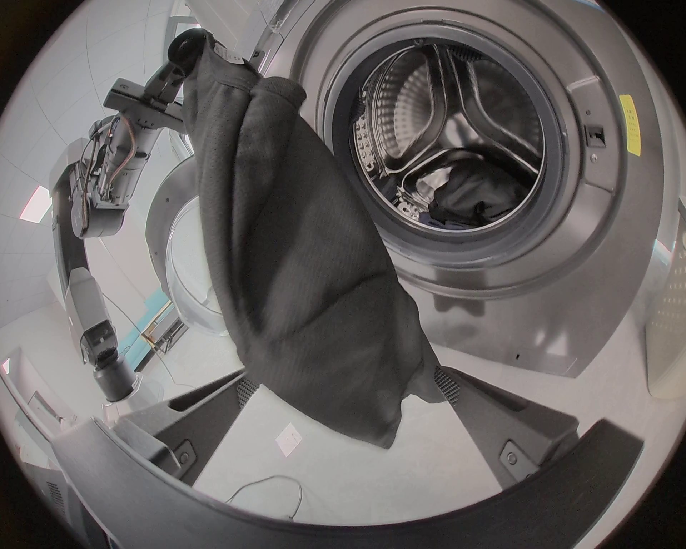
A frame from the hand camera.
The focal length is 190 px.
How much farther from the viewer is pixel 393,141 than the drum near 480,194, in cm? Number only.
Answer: 21.0
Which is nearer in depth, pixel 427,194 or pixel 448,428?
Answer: pixel 448,428
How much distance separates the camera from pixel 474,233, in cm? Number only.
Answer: 26.7
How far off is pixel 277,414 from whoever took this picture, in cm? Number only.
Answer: 51.9
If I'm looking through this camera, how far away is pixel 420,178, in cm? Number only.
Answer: 48.6
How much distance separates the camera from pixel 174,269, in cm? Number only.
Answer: 31.3
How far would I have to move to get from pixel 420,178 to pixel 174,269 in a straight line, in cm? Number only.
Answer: 67.3
